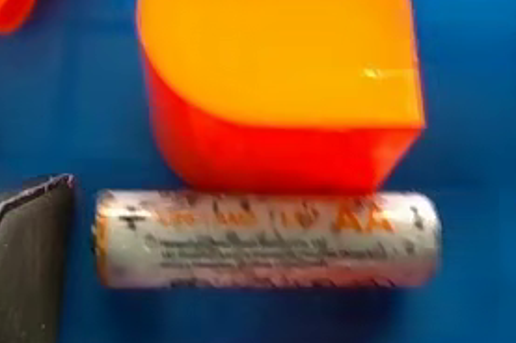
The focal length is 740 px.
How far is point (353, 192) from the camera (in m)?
0.11
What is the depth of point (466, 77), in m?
0.13
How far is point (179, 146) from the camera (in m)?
0.11
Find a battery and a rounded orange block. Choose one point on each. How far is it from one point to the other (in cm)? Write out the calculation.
Battery: at (267, 241), depth ~ 10.6 cm
Rounded orange block: at (282, 49), depth ~ 9.5 cm
Offset in the image plane ~ 2.6 cm
Depth offset = 10.6 - 9.5 = 1.1 cm
Distance = sqrt(offset in the image plane**2 + depth offset**2) = sqrt(2.6**2 + 1.1**2) = 2.8 cm
